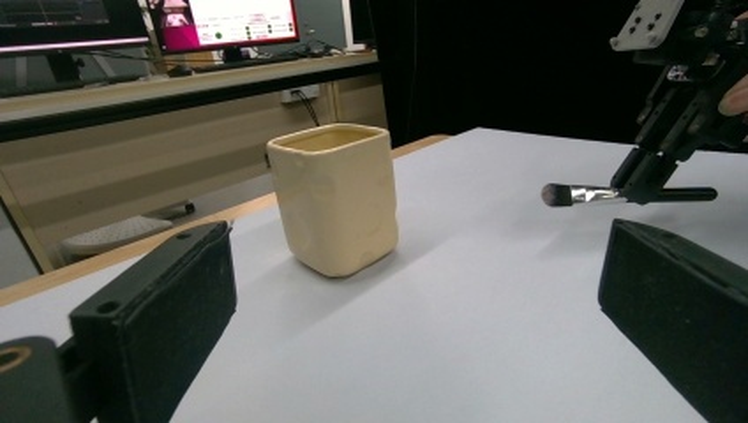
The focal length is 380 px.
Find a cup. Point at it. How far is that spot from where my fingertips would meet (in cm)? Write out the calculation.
Where the fingertips would meet: at (407, 236), depth ≈ 11.4 cm
Cup: at (330, 161), depth ≈ 26.8 cm
Ahead = object depth − fingertip depth = 26.8 − 11.4 = 15.4 cm
Right of the fingertips ≈ -4.0 cm
Down from the fingertips ≈ -4.3 cm
Distance = √(ahead² + right² + down²) = √(15.4² + (-4.0)² + (-4.3)²) = 16.5 cm
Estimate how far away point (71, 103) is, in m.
1.028
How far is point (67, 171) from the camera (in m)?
1.175
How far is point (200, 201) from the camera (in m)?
2.150
